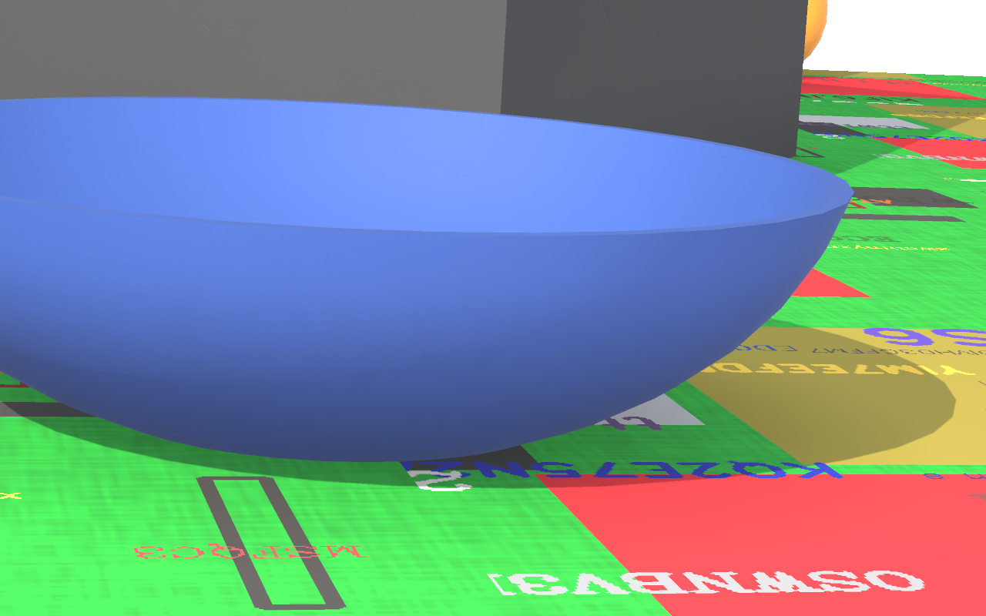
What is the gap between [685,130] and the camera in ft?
2.531

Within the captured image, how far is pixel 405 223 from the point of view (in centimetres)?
53.0

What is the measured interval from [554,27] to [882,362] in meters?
0.157

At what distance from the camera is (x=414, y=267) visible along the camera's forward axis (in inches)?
14.49

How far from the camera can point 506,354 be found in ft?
1.258

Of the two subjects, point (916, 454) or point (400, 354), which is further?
point (916, 454)

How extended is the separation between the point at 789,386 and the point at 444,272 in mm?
151

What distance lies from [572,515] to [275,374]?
0.052 metres

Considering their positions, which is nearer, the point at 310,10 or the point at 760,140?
the point at 310,10

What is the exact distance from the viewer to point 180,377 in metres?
0.387

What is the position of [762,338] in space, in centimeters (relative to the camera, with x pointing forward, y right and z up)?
(55.4, 5.8, -0.7)

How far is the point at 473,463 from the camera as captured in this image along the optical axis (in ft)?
1.397

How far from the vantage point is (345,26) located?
0.633 meters

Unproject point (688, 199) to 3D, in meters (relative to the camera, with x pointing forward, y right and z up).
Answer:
(0.504, 0.039, 0.021)

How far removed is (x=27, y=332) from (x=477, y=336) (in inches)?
2.78

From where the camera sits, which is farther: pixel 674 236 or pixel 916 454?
pixel 916 454

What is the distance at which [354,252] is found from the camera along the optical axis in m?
0.366
